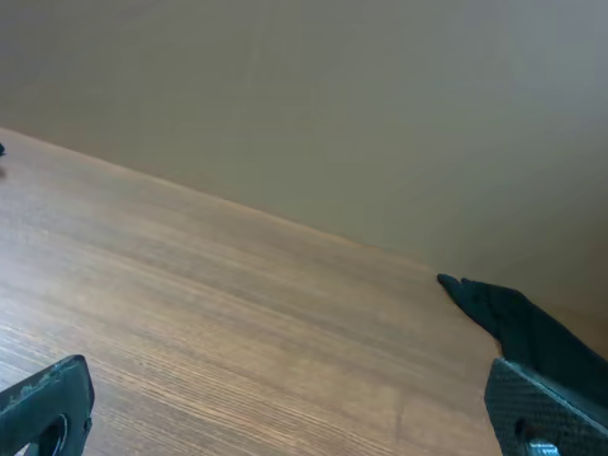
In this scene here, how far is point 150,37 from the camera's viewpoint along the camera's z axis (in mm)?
572

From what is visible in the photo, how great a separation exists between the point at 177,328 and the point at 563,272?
0.538m

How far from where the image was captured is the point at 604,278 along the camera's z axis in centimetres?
58.6

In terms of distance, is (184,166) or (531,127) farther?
(184,166)

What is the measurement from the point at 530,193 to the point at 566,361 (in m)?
0.220

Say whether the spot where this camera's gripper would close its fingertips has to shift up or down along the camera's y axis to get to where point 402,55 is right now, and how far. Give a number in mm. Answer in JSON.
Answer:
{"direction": "up", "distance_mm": 255}

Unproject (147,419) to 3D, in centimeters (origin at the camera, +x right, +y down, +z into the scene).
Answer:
(-10.8, 13.2, 28.0)

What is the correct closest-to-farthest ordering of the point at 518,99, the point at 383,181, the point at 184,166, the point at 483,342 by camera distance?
the point at 483,342 → the point at 518,99 → the point at 383,181 → the point at 184,166

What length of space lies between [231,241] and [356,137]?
0.737 feet

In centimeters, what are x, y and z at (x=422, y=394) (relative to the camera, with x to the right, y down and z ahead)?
(10.7, 15.1, 37.3)

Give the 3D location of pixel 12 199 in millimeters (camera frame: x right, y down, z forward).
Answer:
(-353, -34, 487)

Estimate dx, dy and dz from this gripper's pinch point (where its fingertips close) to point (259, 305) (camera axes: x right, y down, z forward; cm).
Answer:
(-4.6, 4.7, 33.3)

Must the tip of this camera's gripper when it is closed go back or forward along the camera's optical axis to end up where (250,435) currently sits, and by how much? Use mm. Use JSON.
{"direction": "forward", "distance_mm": 196}

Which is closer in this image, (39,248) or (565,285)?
(39,248)

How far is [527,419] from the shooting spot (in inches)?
3.18

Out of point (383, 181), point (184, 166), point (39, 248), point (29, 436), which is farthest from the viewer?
point (184, 166)

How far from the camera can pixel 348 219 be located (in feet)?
2.050

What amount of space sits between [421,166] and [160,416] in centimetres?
44.7

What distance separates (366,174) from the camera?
592 millimetres

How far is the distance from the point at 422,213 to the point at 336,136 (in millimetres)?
168

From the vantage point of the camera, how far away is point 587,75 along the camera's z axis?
493mm

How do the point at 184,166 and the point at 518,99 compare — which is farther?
the point at 184,166

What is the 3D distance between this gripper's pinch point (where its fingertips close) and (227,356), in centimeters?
27.6

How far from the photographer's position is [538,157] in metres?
0.540

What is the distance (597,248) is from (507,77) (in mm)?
273

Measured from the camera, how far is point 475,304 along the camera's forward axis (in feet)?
1.765

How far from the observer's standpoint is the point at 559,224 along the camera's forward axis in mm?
568
